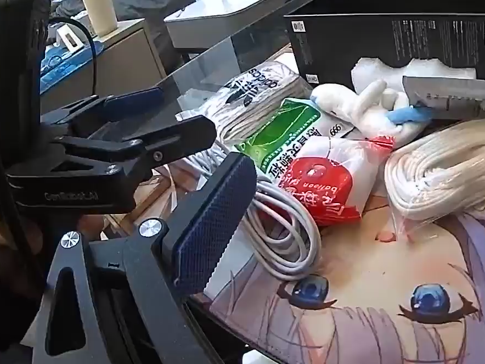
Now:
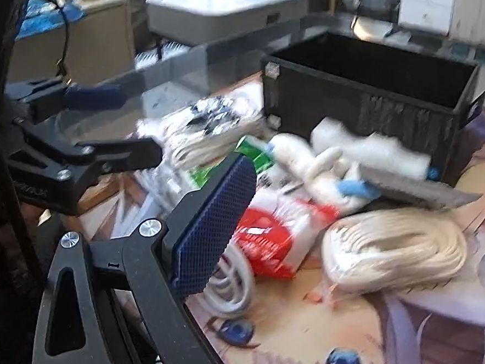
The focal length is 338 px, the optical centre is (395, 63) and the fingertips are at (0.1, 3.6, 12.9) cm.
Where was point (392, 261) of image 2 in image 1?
[459, 176]
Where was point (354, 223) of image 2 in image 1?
[413, 149]
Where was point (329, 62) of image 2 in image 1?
[352, 4]
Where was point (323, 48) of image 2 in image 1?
out of view
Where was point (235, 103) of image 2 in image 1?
[270, 71]
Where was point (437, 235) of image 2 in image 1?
out of view
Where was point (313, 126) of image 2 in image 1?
[351, 67]
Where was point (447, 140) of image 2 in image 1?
out of view
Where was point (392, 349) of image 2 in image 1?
[479, 273]
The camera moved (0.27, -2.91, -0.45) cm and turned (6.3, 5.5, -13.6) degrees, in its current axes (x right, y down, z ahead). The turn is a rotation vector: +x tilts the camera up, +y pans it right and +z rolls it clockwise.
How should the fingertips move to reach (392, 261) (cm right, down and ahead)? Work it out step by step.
In image 1: (459, 176)
Lens distortion: too large to triangulate
Depth by eye: about 16.2 cm
Right of the camera: about -0.1 cm
Down from the camera: about 10.8 cm
From the fingertips = (right, down, depth) - fingertips = (-0.1, 10.8, 16.2) - (0.1, 3.6, 12.9) = (-0.2, 7.2, 3.3) cm
Would closing now pinch that exact spot? no
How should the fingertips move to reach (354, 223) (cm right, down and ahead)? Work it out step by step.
In image 1: (413, 149)
Lens distortion: too large to triangulate
Depth by eye: about 18.9 cm
Right of the camera: about -2.5 cm
Down from the camera: about 9.8 cm
From the fingertips = (right, down, depth) - fingertips = (-2.5, 9.8, 18.9) - (0.1, 3.6, 12.9) = (-2.6, 6.2, 6.0) cm
Would closing now pinch that exact spot? no
